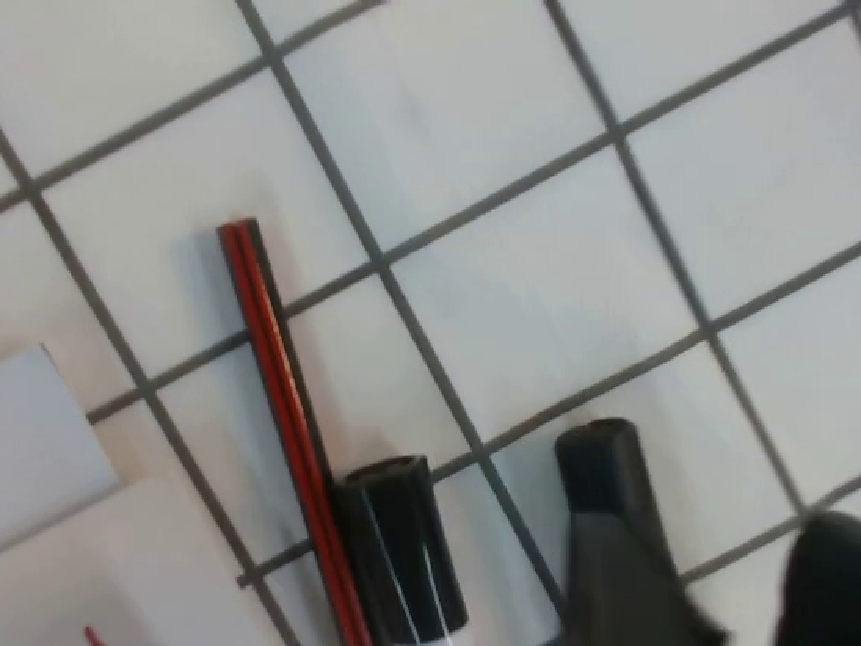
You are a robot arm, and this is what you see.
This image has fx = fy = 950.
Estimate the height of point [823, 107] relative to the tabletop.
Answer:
0.000 m.
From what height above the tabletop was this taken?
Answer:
0.173 m.
